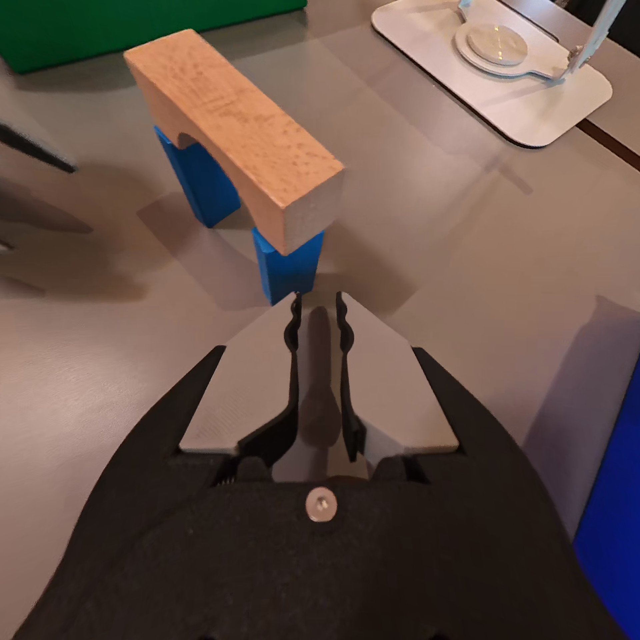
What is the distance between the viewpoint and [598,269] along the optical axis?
20.4 cm

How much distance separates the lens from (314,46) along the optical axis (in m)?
0.257

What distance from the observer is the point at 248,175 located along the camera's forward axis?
0.286 feet

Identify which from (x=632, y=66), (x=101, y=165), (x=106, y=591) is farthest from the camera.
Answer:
(x=632, y=66)

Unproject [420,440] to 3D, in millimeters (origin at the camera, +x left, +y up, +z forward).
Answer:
(-24, -29, 65)

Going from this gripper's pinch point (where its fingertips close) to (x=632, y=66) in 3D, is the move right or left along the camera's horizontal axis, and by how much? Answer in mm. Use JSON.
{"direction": "right", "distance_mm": 351}

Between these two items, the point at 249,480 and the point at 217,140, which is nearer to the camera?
the point at 249,480

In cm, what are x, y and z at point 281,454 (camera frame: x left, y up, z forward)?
(1.1, -3.7, 7.4)

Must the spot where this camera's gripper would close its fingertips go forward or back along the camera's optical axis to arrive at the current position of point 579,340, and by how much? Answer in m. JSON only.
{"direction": "forward", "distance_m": 0.030}

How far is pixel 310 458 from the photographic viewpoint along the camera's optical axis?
0.143 meters

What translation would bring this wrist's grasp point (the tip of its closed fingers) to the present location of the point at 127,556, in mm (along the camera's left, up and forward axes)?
(31, -53, -109)

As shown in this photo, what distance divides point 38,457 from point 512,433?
0.824ft

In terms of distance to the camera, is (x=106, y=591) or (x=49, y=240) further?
(x=49, y=240)

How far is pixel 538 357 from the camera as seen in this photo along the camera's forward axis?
175 millimetres

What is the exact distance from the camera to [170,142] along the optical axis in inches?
4.93

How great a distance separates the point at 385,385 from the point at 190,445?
0.176 feet

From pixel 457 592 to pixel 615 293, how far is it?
25.9 cm

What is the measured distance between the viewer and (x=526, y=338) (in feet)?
0.586

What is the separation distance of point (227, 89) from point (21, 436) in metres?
0.185

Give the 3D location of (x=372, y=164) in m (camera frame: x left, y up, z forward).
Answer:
(-0.042, 0.125, 0.216)

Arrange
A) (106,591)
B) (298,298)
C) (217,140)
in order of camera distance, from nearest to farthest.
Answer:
(106,591) → (217,140) → (298,298)

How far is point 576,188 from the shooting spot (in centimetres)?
23.0

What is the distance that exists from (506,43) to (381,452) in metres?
0.409

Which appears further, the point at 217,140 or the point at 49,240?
the point at 49,240

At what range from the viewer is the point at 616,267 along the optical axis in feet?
0.675

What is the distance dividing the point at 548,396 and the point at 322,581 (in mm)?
190

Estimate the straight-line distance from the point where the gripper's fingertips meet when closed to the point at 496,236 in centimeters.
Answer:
15.2
